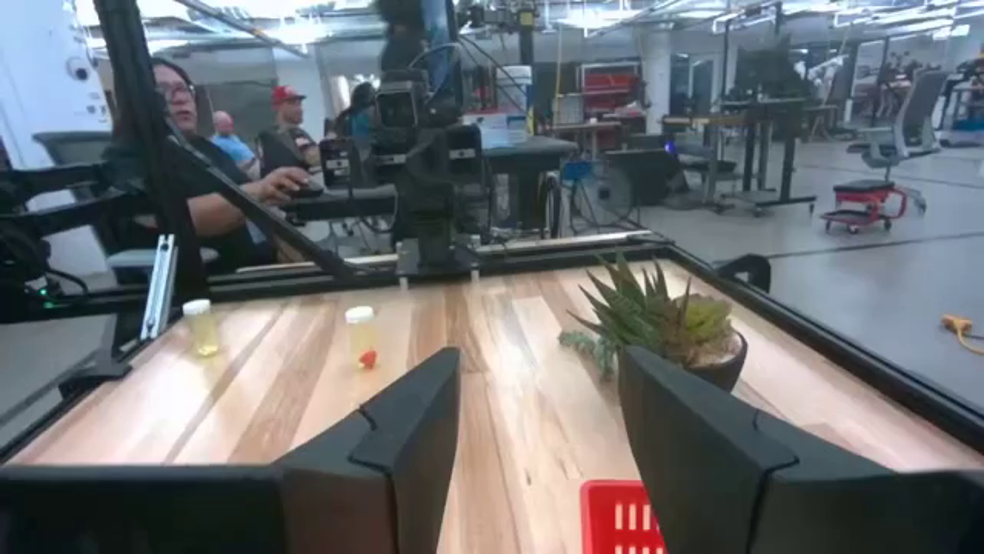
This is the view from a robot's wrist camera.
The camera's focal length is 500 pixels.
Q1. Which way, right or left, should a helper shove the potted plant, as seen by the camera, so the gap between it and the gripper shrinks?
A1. Left.

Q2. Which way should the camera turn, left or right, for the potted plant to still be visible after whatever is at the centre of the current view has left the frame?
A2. Right.

